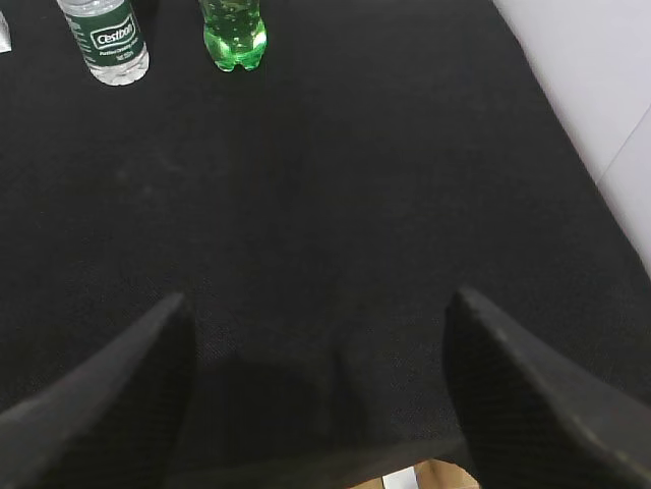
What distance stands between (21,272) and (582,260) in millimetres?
410

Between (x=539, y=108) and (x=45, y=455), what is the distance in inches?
18.96

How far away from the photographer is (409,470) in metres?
0.326

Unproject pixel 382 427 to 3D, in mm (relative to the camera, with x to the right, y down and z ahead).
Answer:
(34, 125, 312)

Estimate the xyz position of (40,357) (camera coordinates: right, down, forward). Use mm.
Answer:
(-186, 85, 326)

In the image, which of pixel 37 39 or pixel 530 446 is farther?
pixel 37 39

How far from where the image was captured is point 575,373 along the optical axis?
80 millimetres

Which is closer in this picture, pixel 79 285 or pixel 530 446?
pixel 530 446

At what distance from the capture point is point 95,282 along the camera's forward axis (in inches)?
14.05

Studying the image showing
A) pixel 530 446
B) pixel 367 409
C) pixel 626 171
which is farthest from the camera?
pixel 626 171

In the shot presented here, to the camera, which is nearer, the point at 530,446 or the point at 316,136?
the point at 530,446

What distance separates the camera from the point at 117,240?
0.377 metres

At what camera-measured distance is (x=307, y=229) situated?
1.273ft

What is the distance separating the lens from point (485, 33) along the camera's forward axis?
0.521 m

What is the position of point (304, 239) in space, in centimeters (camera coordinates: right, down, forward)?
(-1.8, 1.1, 38.3)

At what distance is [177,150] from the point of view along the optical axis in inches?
16.88

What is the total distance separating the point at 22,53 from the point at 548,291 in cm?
51.9

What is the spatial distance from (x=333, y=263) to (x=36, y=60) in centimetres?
35.8

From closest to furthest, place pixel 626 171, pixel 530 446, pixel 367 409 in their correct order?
pixel 530 446 < pixel 367 409 < pixel 626 171

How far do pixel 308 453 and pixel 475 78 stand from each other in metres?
0.366

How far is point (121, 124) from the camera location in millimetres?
442

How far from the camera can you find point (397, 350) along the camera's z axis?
338 millimetres

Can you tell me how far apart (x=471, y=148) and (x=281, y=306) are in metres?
0.218
